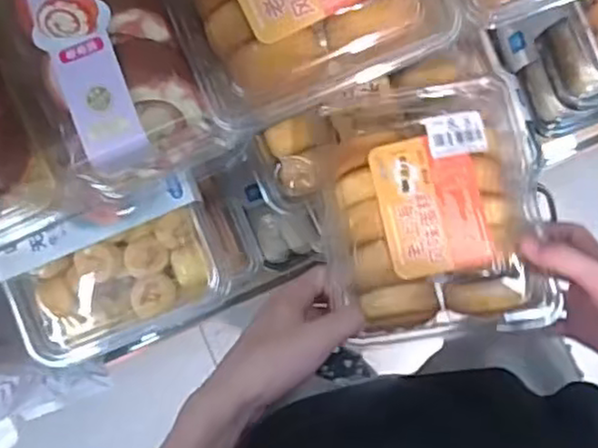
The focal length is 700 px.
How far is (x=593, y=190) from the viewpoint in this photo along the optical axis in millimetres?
1297

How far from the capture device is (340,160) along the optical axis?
51.2cm

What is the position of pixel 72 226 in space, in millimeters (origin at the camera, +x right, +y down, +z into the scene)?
(-172, 2, 538)

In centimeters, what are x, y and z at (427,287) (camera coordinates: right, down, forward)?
(9.2, 4.5, 49.6)

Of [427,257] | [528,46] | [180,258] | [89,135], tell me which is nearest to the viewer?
[89,135]

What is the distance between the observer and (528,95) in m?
0.713

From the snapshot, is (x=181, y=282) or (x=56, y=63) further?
(x=181, y=282)

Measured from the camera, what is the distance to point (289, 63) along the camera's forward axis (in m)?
0.405

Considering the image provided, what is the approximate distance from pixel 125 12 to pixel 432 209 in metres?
0.235

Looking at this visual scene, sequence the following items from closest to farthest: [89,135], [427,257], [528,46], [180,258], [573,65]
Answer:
[89,135], [427,257], [180,258], [573,65], [528,46]

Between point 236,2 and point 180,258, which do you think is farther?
point 180,258

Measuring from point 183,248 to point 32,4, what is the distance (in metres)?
0.208

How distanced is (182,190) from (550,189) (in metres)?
0.933

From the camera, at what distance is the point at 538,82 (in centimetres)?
71.2

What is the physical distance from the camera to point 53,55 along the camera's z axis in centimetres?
40.0

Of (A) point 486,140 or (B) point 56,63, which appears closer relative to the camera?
(B) point 56,63

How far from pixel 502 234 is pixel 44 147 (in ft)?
1.020

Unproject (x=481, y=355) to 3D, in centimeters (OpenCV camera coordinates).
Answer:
(15.3, 11.1, 57.9)

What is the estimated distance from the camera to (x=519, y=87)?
70.9 centimetres

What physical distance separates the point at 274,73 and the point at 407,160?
0.138 m

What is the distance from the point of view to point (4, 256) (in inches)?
21.41

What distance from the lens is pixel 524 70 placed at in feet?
2.341
